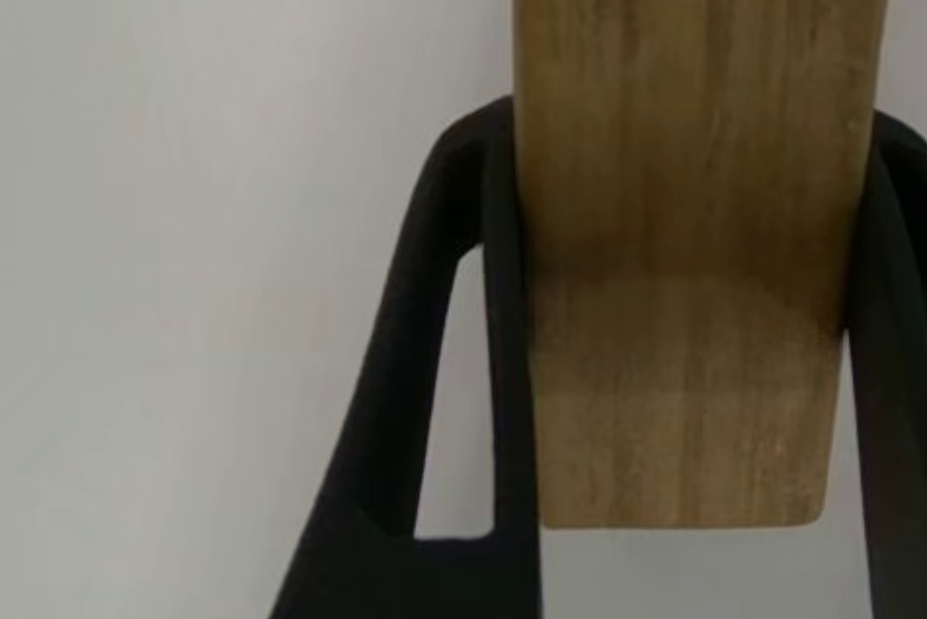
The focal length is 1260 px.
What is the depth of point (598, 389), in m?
0.114
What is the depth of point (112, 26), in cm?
18.6
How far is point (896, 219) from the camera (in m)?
0.101
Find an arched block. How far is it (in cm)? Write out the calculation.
Pixel: (697, 161)
Edges: (518, 186), (861, 186)
Span in the image = 861 - 518 = 343 px
Actual span: about 2.8 cm
Distance = focal length * actual span / span in the image = 1260 * 2.8 / 343 = 10.3 cm
